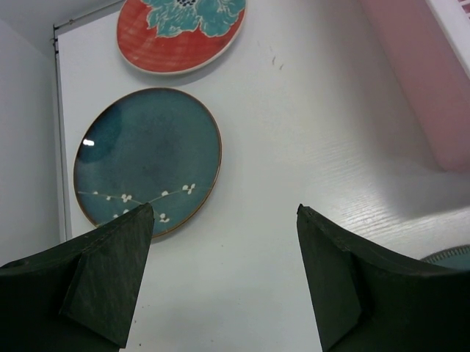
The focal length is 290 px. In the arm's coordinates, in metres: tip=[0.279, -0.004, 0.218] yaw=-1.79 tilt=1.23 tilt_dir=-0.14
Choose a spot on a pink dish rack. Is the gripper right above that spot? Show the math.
Pink dish rack: at (423, 34)
Where the gripper would land: (270, 250)
Gap right in the picture: about 0.159 m
Gap up in the picture: about 0.172 m
Picture right, in the arm's axes = (cos(yaw), sin(yaw)) = (cos(-1.79), sin(-1.79)) = (-0.217, -0.976)
Picture up, in the arm's axes = (-sin(yaw), cos(yaw)) = (0.976, -0.217)
Move = gap right * picture right + gap up * picture up = 0.159 * (-0.217, -0.976) + 0.172 * (0.976, -0.217) = (0.133, -0.193) m
New position = tip + move = (0.279, -0.004) + (0.133, -0.193) = (0.412, -0.197) m
Distance to move = sqrt(0.133^2 + (-0.193)^2) = 0.234 m
Lined up (within 0.02 m)? 0.234 >= 0.02, so no
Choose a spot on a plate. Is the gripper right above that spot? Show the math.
Plate: at (150, 149)
Where the gripper would land: (270, 250)
Gap right in the picture: about -0.162 m
Gap up in the picture: about 0.142 m
Picture right, in the arm's axes = (cos(yaw), sin(yaw)) = (cos(-1.79), sin(-1.79)) = (-0.217, -0.976)
Picture up, in the arm's axes = (-sin(yaw), cos(yaw)) = (0.976, -0.217)
Move = gap right * picture right + gap up * picture up = -0.162 * (-0.217, -0.976) + 0.142 * (0.976, -0.217) = (0.174, 0.127) m
New position = tip + move = (0.279, -0.004) + (0.174, 0.127) = (0.453, 0.123) m
Distance to move = sqrt(0.174^2 + 0.127^2) = 0.215 m
Lined up (within 0.02 m)? 0.215 >= 0.02, so no
